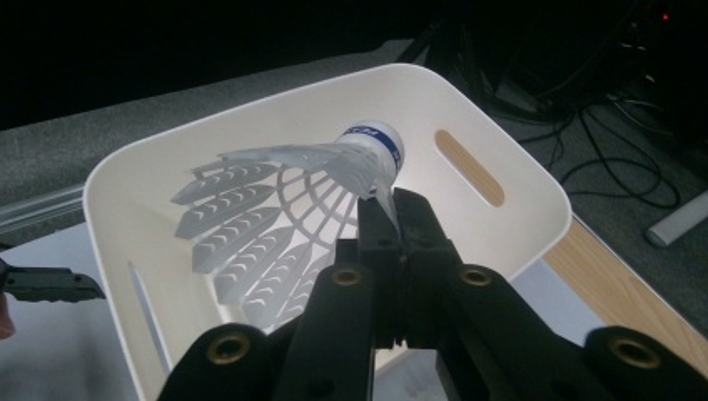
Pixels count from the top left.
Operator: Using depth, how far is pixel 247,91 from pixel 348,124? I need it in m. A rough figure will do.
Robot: 1.2 meters
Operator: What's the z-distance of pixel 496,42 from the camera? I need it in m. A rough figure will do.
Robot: 1.3 meters
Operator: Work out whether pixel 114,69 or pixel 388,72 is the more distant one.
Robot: pixel 114,69
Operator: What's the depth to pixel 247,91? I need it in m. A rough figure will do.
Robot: 1.4 meters
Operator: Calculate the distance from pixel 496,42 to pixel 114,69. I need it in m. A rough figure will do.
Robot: 1.3 meters
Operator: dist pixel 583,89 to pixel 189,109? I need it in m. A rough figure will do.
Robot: 1.5 meters
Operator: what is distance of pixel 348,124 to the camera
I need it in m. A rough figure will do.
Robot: 0.3 meters
